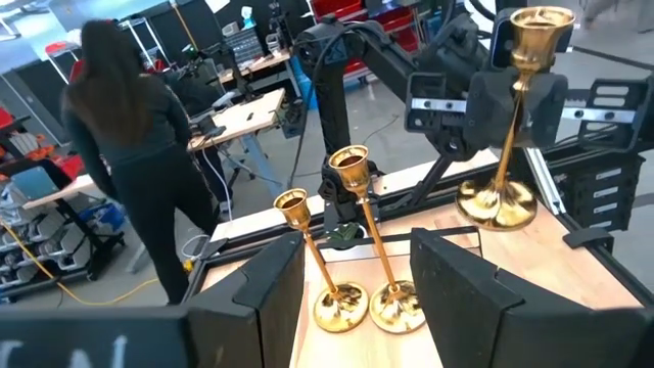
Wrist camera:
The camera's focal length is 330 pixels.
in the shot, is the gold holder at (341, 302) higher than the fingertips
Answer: No.
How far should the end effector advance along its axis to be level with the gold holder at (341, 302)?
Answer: About 20.9 centimetres, forward only.
